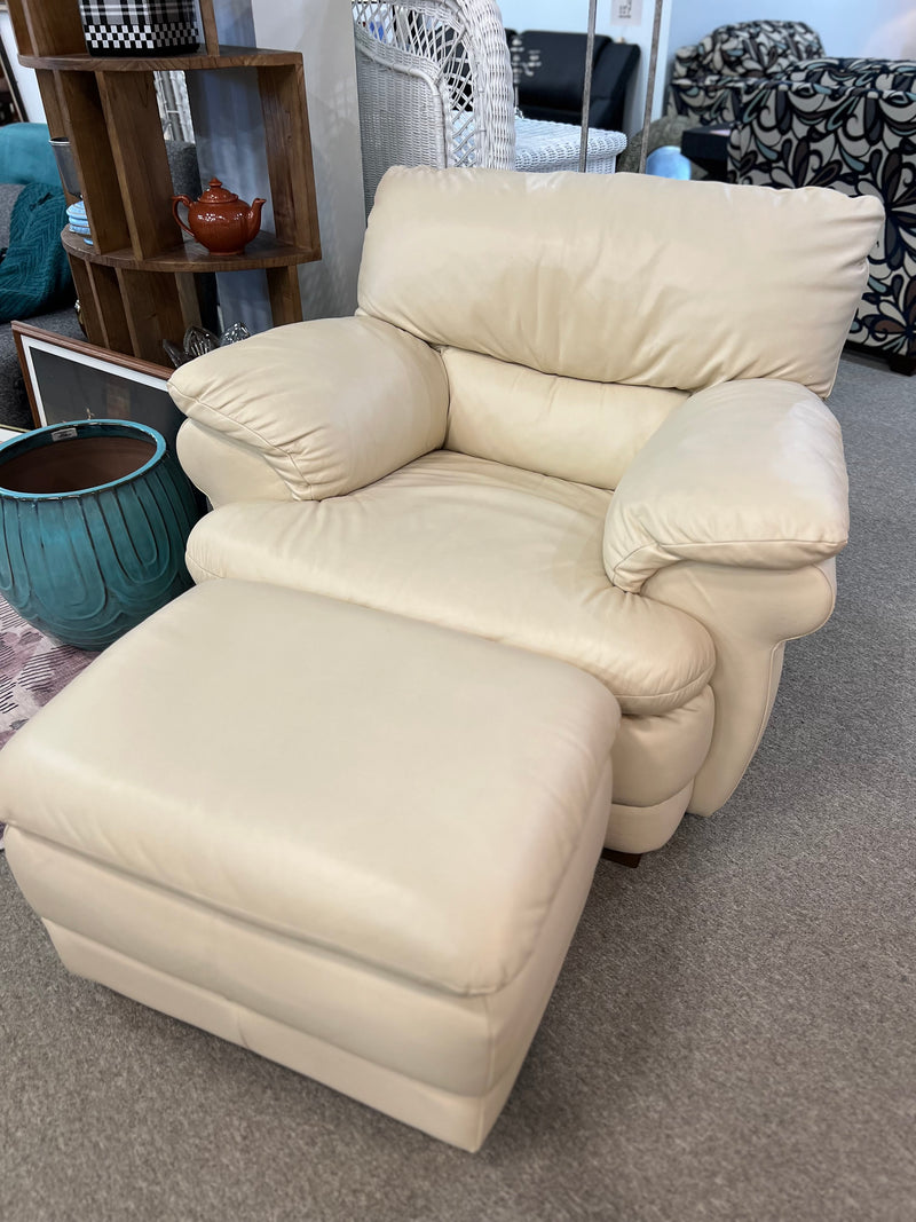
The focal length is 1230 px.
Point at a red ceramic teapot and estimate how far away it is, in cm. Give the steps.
Position in the image: (220, 219)
Edges: (172, 206), (259, 229)
Size in pixels = sqrt((259 - 172)**2 + (229 - 206)**2) = 90 px
Actual size ~ 15.1 cm
Distance from the camera = focal length * actual size / size in pixels = 1230 * 15.1 / 90 = 206.4 cm
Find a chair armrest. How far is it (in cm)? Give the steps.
Position in the image: (323, 401)
Edges: (171, 394), (447, 405)
Size in pixels = sqrt((447 - 171)**2 + (405 - 394)**2) = 276 px
Actual size ~ 39.4 cm
Distance from the camera = focal length * actual size / size in pixels = 1230 * 39.4 / 276 = 175.6 cm
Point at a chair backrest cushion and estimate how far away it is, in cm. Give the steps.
Position in the image: (622, 274)
Edges: (365, 255), (860, 292)
Size in pixels = sqrt((860 - 365)**2 + (292 - 255)**2) = 496 px
Actual size ~ 71.7 cm
Distance from the camera = focal length * actual size / size in pixels = 1230 * 71.7 / 496 = 177.8 cm
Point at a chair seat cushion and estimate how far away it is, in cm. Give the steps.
Position in the image: (471, 568)
Edges: (211, 513), (705, 631)
Size in pixels = sqrt((705 - 211)**2 + (631 - 513)**2) = 508 px
Actual size ~ 67.5 cm
Distance from the camera = focal length * actual size / size in pixels = 1230 * 67.5 / 508 = 163.4 cm
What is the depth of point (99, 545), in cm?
186.9
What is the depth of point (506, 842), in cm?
123.3
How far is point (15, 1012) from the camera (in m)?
1.493
